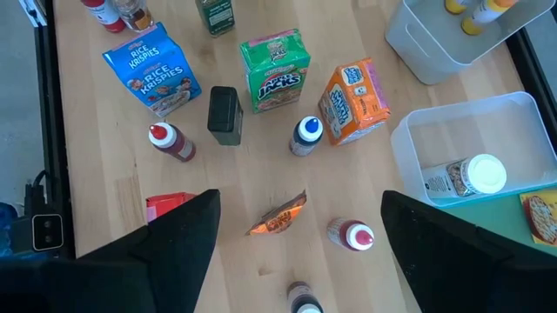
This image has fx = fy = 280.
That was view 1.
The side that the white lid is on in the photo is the right.
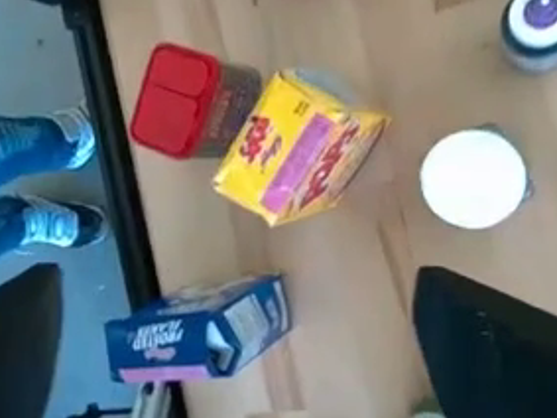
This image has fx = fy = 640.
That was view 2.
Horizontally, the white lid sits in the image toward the right.
